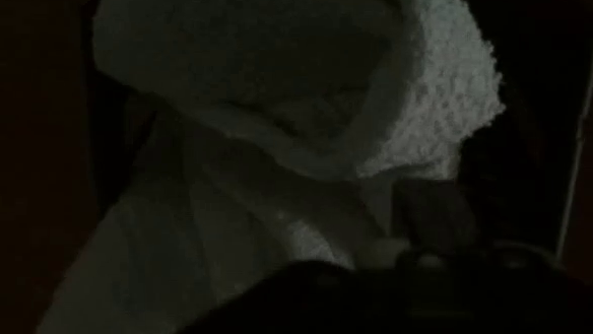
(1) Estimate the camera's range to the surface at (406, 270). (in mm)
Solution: That's 126 millimetres.
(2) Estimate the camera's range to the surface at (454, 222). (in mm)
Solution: That's 145 millimetres.
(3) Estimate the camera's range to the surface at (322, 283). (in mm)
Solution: That's 119 millimetres.
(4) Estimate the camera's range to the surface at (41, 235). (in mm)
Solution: That's 388 millimetres.
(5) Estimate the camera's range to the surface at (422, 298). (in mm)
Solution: That's 113 millimetres.
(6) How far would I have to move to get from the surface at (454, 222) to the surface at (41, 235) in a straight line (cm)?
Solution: 29.3 centimetres or so.
